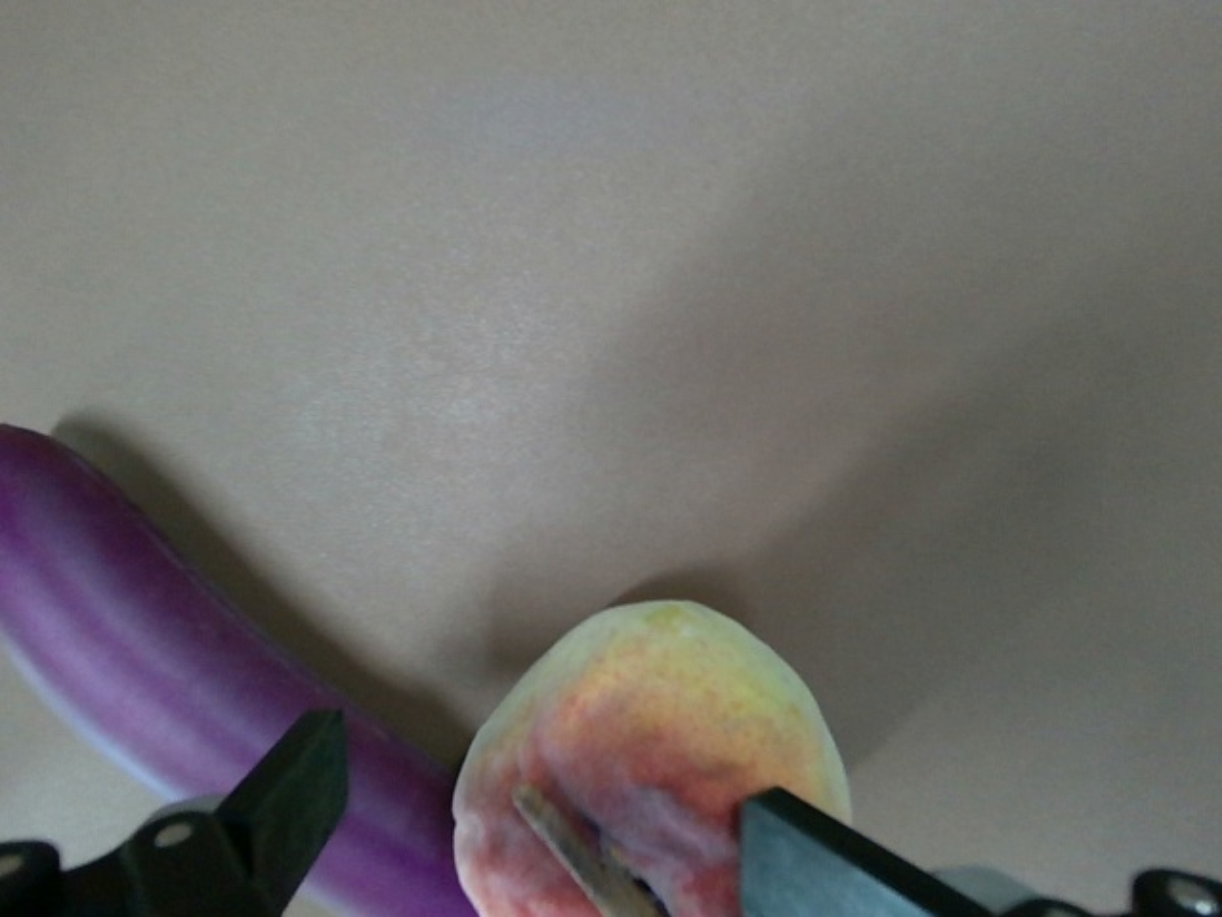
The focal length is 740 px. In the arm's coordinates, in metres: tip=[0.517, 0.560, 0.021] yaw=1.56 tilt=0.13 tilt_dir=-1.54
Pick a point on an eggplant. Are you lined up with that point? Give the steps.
Eggplant: at (170, 671)
Spot straight below the gripper: (567, 730)
Offset right in the image: about -0.091 m
Offset up in the image: about 0.012 m
Image right, in the arm's axes = (cos(yaw), sin(yaw)) = (cos(1.56), sin(1.56)) = (0.011, 1.000)
Image up, in the arm's axes = (-sin(yaw), cos(yaw)) = (-1.000, 0.011)
Move = offset right * image right + offset up * image up = -0.091 * (0.011, 1.000) + 0.012 * (-1.000, 0.011) = (-0.013, -0.091) m
Target = tip + move = (0.517, 0.560) + (-0.013, -0.091) = (0.504, 0.469) m
Distance to move = sqrt((-0.013)^2 + (-0.091)^2) = 0.092 m
Lined up (within 0.02 m)? 0.092 >= 0.02, so no
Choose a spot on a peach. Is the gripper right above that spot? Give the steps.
Peach: at (650, 753)
Spot straight below the gripper: (567, 730)
Offset right in the image: about 0.020 m
Offset up in the image: about 0.007 m (measured in the arm's xy plane; from this camera angle, the point appears below the landing spot)
Image right, in the arm's axes = (cos(yaw), sin(yaw)) = (cos(1.56), sin(1.56)) = (0.011, 1.000)
Image up, in the arm's axes = (-sin(yaw), cos(yaw)) = (-1.000, 0.011)
Move = offset right * image right + offset up * image up = 0.020 * (0.011, 1.000) + 0.007 * (-1.000, 0.011) = (-0.007, 0.020) m
Target = tip + move = (0.517, 0.560) + (-0.007, 0.020) = (0.510, 0.580) m
Distance to move = sqrt((-0.007)^2 + 0.020^2) = 0.021 m
Lined up (within 0.02 m)? 0.021 >= 0.02, so no
